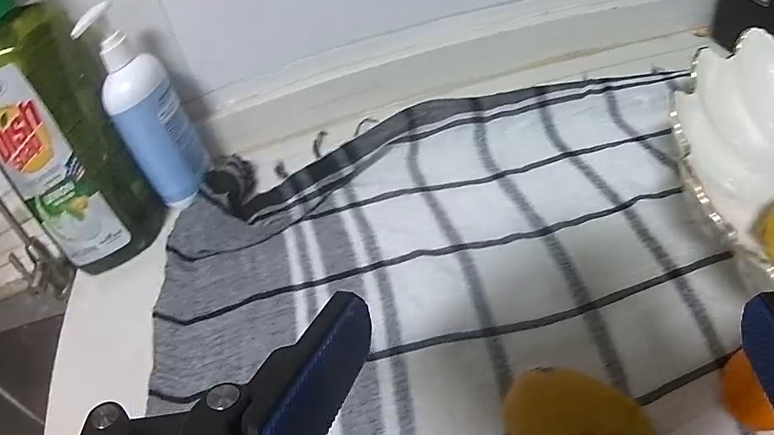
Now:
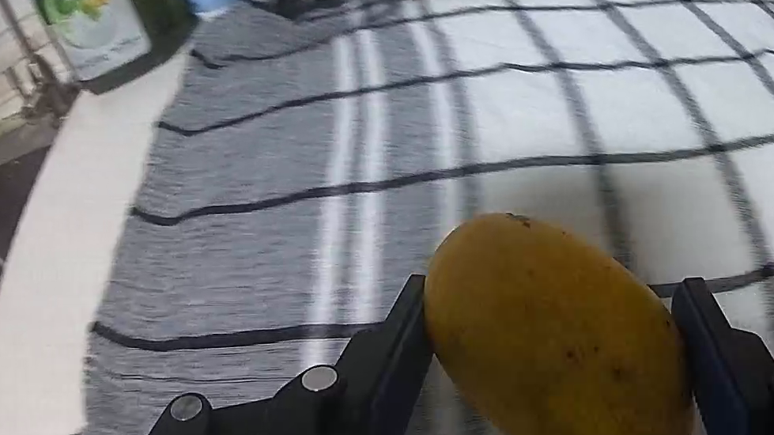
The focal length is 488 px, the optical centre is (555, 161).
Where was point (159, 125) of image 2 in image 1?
[156, 315]
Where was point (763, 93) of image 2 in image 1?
[634, 243]
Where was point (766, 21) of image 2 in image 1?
[644, 160]
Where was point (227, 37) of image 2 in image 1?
[196, 234]
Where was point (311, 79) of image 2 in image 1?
[271, 272]
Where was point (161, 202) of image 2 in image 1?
[173, 383]
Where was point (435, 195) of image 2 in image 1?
[375, 373]
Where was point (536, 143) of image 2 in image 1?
[444, 323]
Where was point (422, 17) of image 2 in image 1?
[350, 205]
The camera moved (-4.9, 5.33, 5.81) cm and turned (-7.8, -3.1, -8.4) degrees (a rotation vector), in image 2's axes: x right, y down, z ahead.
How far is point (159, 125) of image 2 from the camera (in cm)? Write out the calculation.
Match in image 1: (156, 315)
Lens distortion: too large to triangulate
Estimated depth ~ 21.0 cm
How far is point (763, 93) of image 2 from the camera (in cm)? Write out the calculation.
Match in image 1: (634, 243)
Lens distortion: too large to triangulate
Estimated depth ~ 23.7 cm
